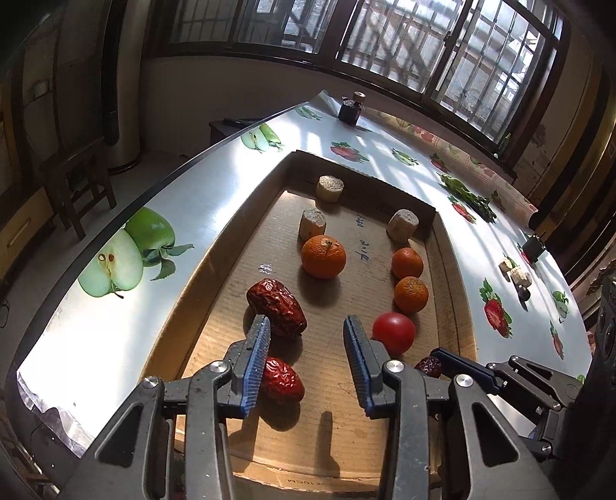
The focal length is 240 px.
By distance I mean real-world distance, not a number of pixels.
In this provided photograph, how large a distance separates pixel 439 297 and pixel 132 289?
271mm

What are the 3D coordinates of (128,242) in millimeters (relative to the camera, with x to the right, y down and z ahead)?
(-137, -13, 144)

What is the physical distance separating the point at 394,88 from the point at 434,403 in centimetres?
149.4

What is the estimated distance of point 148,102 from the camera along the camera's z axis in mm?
1163

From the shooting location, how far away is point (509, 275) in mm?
315

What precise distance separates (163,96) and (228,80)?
55.3 cm

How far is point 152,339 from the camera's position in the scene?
0.122m

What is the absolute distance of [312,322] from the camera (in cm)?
16.5

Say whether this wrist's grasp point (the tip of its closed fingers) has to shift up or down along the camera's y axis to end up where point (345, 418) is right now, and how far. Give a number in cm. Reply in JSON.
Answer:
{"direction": "down", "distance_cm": 6.7}

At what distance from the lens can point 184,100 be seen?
3.814ft

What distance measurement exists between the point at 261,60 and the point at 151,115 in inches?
38.04

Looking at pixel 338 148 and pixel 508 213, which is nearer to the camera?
pixel 338 148

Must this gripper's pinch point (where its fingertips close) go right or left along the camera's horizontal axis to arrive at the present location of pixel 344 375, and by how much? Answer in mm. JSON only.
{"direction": "right", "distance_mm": 25}

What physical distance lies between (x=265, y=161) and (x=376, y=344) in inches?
10.86

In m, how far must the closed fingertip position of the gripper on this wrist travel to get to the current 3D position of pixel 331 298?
0.056

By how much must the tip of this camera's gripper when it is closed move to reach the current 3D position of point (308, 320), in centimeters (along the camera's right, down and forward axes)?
(0.1, 0.9, 3.5)

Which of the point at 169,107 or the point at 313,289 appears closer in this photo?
the point at 313,289

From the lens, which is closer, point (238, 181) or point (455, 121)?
point (238, 181)

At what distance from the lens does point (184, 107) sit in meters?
1.201

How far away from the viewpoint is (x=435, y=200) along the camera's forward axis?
388 millimetres

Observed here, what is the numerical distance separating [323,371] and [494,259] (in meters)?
0.380

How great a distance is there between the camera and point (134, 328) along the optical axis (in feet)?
0.394

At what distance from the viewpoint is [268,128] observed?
334mm

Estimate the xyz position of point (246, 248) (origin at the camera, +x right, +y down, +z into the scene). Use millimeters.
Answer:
(-51, -9, 194)

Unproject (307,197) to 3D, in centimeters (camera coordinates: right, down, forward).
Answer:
(0.0, -7.1, 26.5)

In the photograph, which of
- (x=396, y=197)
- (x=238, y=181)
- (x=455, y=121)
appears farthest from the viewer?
(x=455, y=121)

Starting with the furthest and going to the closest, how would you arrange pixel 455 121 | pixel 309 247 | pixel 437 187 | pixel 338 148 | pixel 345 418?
pixel 455 121 > pixel 437 187 > pixel 338 148 > pixel 309 247 > pixel 345 418
